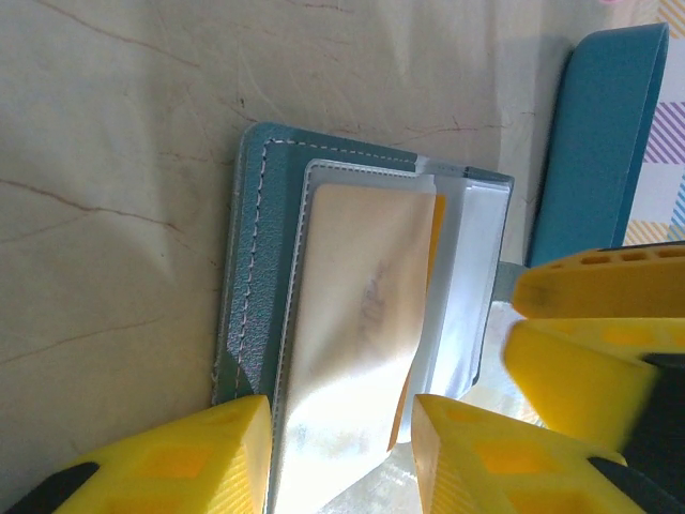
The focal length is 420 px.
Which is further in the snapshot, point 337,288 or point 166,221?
point 337,288

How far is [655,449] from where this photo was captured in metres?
0.089

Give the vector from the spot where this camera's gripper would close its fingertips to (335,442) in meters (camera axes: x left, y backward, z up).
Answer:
(0.001, -0.018, -0.014)

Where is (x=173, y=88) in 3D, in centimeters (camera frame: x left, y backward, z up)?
(2.6, -6.6, 2.7)

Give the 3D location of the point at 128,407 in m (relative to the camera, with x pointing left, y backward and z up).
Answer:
(0.036, -0.072, -0.026)

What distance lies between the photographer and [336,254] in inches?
3.68

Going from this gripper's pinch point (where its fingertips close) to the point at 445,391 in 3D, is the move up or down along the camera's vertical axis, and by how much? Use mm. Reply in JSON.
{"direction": "down", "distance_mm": 19}

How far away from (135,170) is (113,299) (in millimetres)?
20

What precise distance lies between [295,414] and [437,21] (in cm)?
11.7

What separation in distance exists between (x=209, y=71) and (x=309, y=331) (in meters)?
0.055

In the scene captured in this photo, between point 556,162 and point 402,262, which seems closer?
point 402,262

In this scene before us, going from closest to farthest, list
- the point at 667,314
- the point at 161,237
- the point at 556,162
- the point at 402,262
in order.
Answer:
1. the point at 161,237
2. the point at 402,262
3. the point at 667,314
4. the point at 556,162

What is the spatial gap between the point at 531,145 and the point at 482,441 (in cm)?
20.0

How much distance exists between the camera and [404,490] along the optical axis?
18.6 centimetres

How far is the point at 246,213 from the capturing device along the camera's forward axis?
0.076m

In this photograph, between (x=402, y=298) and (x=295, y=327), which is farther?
(x=402, y=298)

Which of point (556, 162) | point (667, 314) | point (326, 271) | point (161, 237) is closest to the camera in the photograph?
point (161, 237)

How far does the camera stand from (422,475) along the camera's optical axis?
0.268 feet

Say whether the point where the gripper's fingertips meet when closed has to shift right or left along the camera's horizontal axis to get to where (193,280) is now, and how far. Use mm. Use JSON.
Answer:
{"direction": "left", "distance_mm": 27}

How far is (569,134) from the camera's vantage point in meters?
0.241

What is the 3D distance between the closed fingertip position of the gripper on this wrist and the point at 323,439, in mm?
17

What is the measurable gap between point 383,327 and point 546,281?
0.076 metres

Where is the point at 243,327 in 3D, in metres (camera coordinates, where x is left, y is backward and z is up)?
(0.018, -0.082, -0.013)

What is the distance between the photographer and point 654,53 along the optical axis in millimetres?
213

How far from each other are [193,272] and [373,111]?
63 millimetres

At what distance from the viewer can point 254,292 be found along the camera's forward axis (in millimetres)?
81

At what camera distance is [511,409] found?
0.335m
